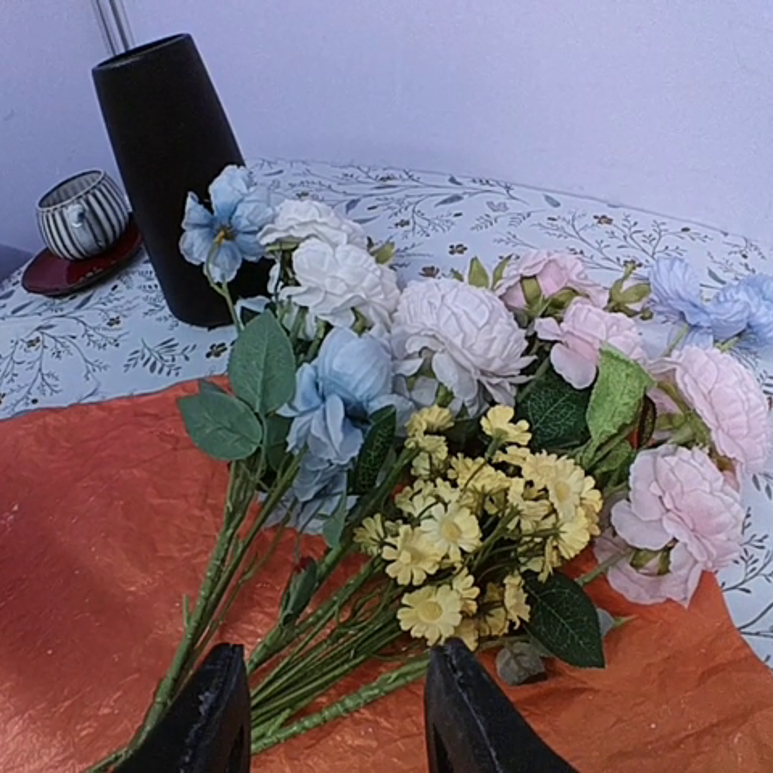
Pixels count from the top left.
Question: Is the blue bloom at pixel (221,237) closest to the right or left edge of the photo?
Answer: left

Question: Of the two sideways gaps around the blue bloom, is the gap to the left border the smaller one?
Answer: yes

